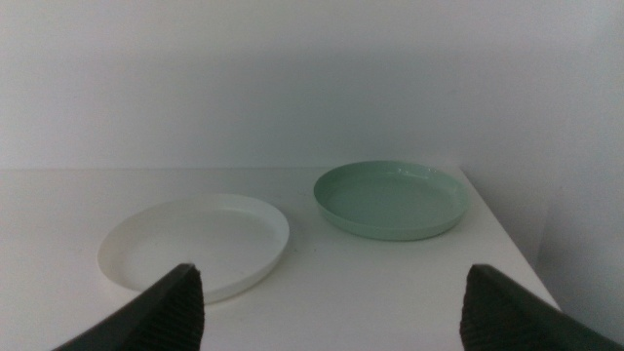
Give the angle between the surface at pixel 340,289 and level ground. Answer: 0°.
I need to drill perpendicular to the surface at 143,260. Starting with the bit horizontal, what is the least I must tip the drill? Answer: 89°.
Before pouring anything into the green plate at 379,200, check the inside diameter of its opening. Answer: 17.7 centimeters.
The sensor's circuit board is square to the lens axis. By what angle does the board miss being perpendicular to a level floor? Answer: 24°.
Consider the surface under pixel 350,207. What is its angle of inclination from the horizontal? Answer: 0°.
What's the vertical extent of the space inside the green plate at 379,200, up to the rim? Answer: 1.7 centimeters.
